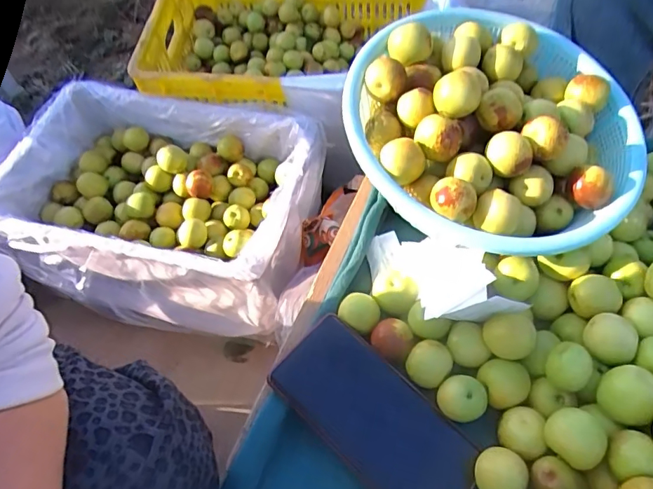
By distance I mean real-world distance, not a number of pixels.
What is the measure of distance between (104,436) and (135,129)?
618 millimetres

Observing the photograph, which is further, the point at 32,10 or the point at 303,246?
the point at 32,10

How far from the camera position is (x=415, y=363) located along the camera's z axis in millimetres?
373

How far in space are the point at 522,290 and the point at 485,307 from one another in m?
0.045

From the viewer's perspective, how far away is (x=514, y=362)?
36.4 cm

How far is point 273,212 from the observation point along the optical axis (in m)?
0.643

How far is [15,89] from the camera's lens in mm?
1103

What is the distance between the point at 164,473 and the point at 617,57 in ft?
2.362

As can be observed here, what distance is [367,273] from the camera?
0.437m

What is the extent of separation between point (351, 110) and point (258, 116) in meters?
0.354

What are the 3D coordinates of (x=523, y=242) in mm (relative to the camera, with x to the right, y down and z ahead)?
(152, -1, 358)

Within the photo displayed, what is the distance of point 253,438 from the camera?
0.357m

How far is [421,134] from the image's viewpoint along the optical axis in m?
0.385

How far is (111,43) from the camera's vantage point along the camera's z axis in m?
1.171

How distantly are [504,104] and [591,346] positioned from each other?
0.203m

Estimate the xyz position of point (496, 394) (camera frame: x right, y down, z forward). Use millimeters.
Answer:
(130, 114, 360)

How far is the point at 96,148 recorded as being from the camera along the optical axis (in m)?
0.789

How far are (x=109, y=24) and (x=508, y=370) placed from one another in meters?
1.226

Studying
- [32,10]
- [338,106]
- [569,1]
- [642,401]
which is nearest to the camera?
[642,401]

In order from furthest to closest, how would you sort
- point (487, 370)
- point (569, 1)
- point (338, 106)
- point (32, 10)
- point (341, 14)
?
point (32, 10) > point (341, 14) > point (338, 106) > point (569, 1) > point (487, 370)

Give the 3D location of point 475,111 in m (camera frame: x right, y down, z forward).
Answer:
(0.130, -0.116, 0.402)

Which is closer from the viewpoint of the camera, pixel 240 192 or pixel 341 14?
pixel 240 192
